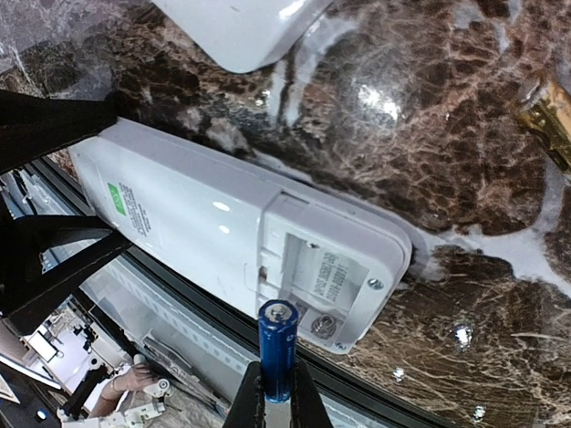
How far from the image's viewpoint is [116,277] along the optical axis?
265 mm

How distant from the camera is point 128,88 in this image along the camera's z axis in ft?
0.31

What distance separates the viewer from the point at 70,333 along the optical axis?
8.687ft

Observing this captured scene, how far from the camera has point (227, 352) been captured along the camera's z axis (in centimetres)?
21.5

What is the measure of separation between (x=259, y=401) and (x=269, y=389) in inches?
0.67

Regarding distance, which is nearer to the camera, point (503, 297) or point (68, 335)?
point (503, 297)

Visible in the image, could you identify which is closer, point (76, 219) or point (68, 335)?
point (76, 219)

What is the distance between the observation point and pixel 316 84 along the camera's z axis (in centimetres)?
6.3

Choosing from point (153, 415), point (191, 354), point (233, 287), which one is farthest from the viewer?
point (153, 415)

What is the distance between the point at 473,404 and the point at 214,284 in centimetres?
13.0

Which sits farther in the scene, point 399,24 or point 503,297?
point 503,297

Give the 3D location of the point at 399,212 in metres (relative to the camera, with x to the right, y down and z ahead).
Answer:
(0.028, 0.000, 0.072)

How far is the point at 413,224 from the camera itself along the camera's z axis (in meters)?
0.07

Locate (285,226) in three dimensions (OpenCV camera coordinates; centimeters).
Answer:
(0.0, 0.3, 7.3)

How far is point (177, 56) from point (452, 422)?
20.7 centimetres

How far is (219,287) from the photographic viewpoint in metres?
0.10

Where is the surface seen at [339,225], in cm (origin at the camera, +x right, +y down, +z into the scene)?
(1.3, 0.3, 7.2)

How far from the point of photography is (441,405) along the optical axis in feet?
0.40

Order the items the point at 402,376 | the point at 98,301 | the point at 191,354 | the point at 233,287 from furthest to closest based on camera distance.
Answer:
1. the point at 98,301
2. the point at 191,354
3. the point at 402,376
4. the point at 233,287

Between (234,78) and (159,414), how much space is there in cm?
90.3

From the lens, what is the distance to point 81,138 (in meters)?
0.09

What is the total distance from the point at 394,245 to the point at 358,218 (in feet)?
0.04

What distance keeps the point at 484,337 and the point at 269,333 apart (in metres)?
0.07
